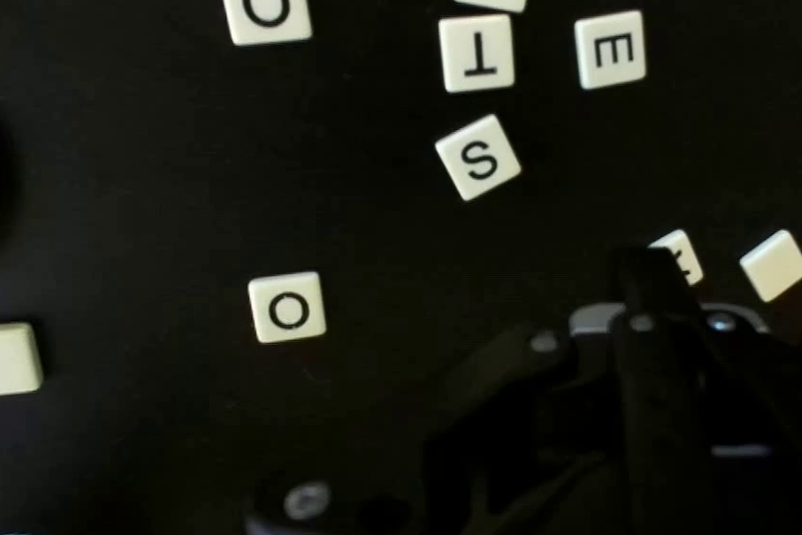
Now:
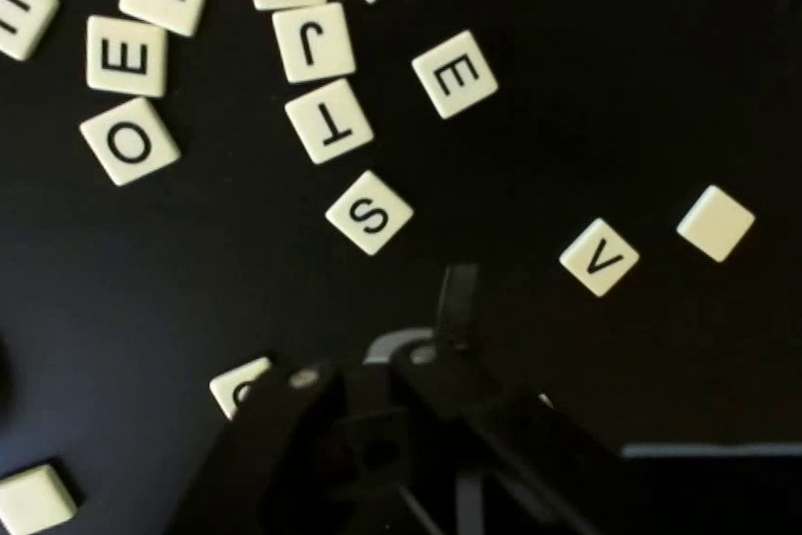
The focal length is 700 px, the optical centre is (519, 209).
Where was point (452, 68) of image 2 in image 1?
[612, 42]
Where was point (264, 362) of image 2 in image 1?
[314, 278]
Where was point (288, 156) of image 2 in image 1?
[421, 74]
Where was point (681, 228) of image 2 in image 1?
[745, 261]
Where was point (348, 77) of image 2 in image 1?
[513, 16]
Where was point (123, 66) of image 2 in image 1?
out of view
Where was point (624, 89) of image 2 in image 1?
[748, 117]
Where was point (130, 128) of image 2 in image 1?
out of view
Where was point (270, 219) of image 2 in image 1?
[377, 132]
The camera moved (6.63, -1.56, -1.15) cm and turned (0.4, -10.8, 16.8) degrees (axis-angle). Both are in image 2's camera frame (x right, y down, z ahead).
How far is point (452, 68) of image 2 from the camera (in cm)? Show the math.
Match in image 1: (612, 42)
Lens distortion: small
Without the rotation = (612, 42) rotated by (-0.4, 10.8, -16.8) degrees = (694, 1)
Shift in x = 694 − 452 = 242 px
Pixels from centre = 694 − 519 = 175 px
Depth = (focal length × move right − pixels from centre × move ahead) ÷ shift = (700 × 6.63 − 175 × (-1.15)) ÷ 242 = (4641 − (-201.25)) ÷ 242 = 4842.25 ÷ 242 = 20.0 cm
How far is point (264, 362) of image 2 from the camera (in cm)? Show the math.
Match in image 1: (314, 278)
Lens distortion: small
Without the rotation = (314, 278) rotated by (-0.4, 10.8, -16.8) degrees = (477, 316)
Shift in x = 477 − 264 = 213 px
Pixels from centre = 477 − 519 = -42 px
Depth = (focal length × move right − pixels from centre × move ahead) ÷ shift = (700 × 6.63 − (-42) × (-1.15)) ÷ 213 = (4641 − 48.3) ÷ 213 = 4592.7 ÷ 213 = 21.6 cm
